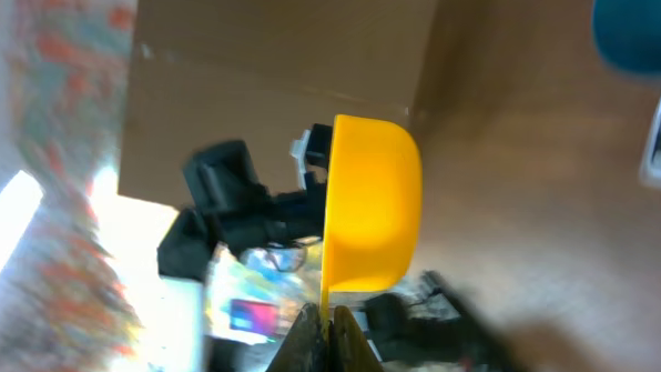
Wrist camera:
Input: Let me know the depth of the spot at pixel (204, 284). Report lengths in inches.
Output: roughly 16.9 in
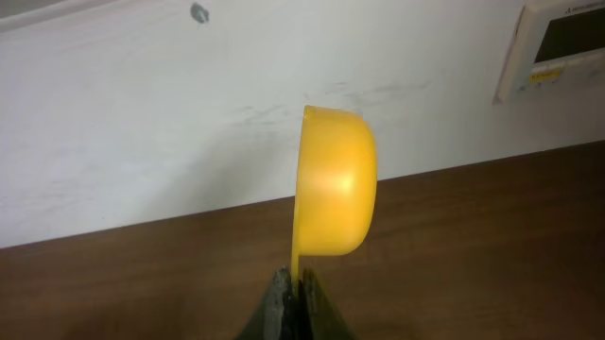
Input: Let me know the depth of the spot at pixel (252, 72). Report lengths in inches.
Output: roughly 14.7 in
